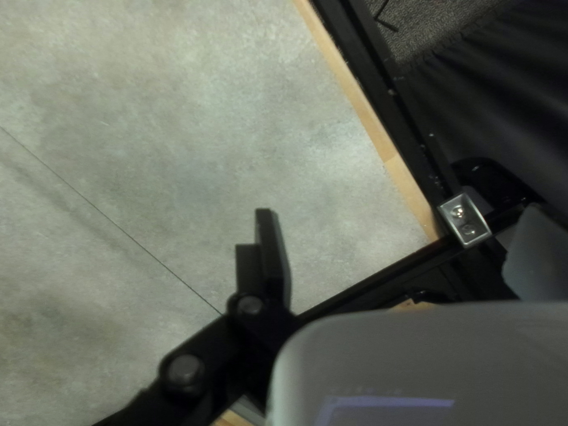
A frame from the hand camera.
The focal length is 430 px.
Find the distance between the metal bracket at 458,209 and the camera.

28.2 cm.

